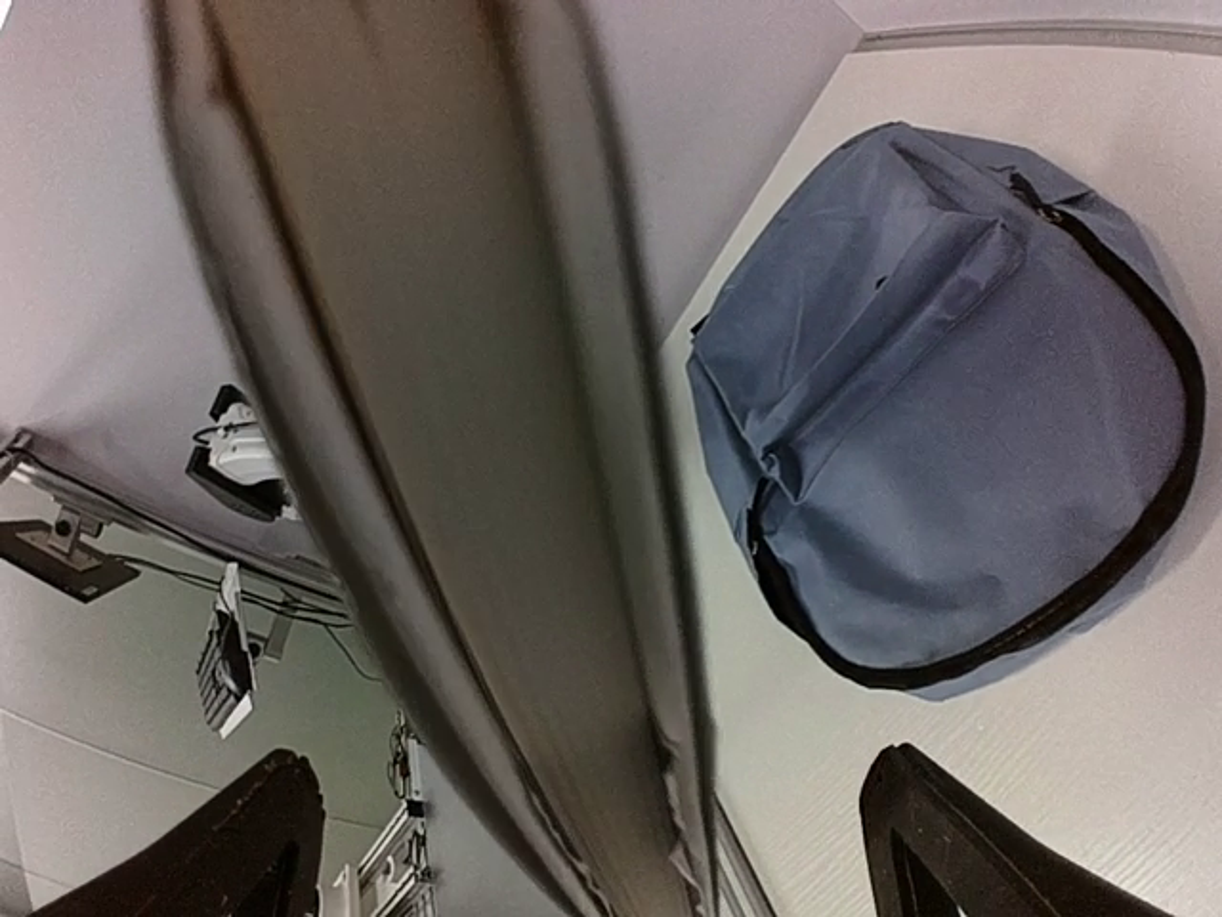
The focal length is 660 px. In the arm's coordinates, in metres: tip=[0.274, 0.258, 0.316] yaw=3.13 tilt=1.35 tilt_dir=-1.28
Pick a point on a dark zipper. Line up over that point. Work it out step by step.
Dark zipper: pixel (1054, 616)
Spot straight below the gripper: (1098, 805)
Offset right in the image ~ 0.024 m, after correcting for the viewing angle (in raw pixels, the point is left of the landing spot)
Offset up in the image ~ 0.083 m
Image right, in the arm's axes = (cos(yaw), sin(yaw)) = (cos(3.13), sin(3.13)) = (-1.000, 0.012)
Image up, in the arm's axes = (-sin(yaw), cos(yaw)) = (-0.012, -1.000)
Move = offset right * image right + offset up * image up = 0.024 * (-1.000, 0.012) + 0.083 * (-0.012, -1.000) = (-0.025, -0.083) m
Target = tip + move = (0.274, 0.258) + (-0.025, -0.083) = (0.249, 0.175) m
Distance to move = sqrt((-0.025)**2 + (-0.083)**2) = 0.087 m
Lined up already (within 0.02 m)? 0.087 >= 0.02, so no
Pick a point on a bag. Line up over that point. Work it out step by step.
Bag: pixel (948, 381)
Spot straight below the gripper: (1098, 805)
Offset right in the image ~ 0.024 m, after correcting for the viewing angle (in raw pixels, the point is left of the landing spot)
Offset up in the image ~ 0.236 m
Image right, in the arm's axes = (cos(yaw), sin(yaw)) = (cos(3.13), sin(3.13)) = (-1.000, 0.012)
Image up, in the arm's axes = (-sin(yaw), cos(yaw)) = (-0.012, -1.000)
Move = offset right * image right + offset up * image up = 0.024 * (-1.000, 0.012) + 0.236 * (-0.012, -1.000) = (-0.027, -0.236) m
Target = tip + move = (0.274, 0.258) + (-0.027, -0.236) = (0.247, 0.022) m
Distance to move = sqrt((-0.027)**2 + (-0.236)**2) = 0.238 m
Lined up already (within 0.02 m)? 0.238 >= 0.02, so no
